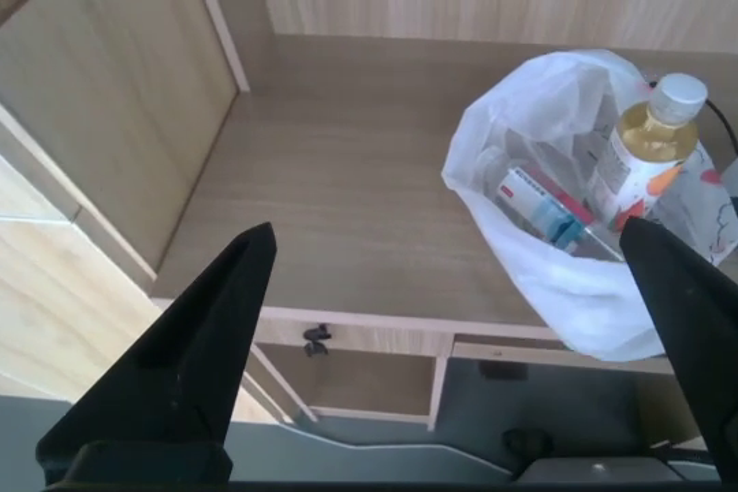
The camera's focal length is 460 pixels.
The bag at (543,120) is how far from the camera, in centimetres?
Roughly 55.8 centimetres.

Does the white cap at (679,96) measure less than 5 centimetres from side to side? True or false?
True.

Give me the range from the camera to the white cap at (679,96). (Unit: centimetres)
Roughly 36.7 centimetres.

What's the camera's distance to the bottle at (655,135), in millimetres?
Roughly 398 millimetres.

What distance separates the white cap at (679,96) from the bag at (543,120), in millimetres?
Roughly 201 millimetres.

